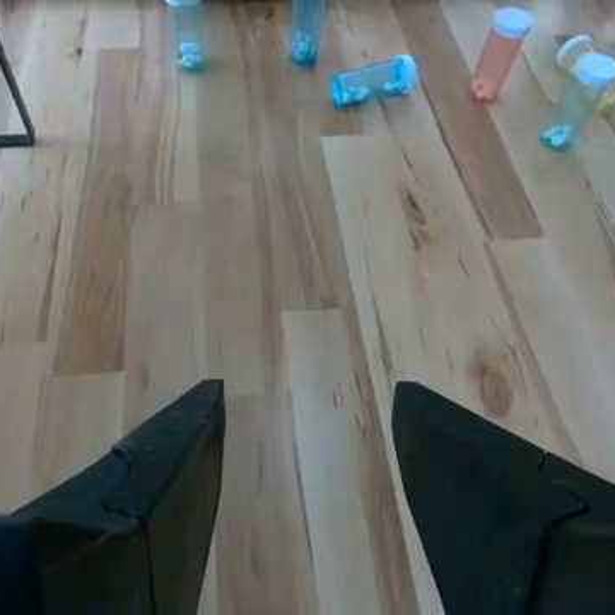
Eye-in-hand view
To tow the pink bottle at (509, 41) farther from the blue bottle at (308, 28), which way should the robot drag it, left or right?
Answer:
Right.
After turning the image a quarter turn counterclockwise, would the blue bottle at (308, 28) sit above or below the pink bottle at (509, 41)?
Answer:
Below.
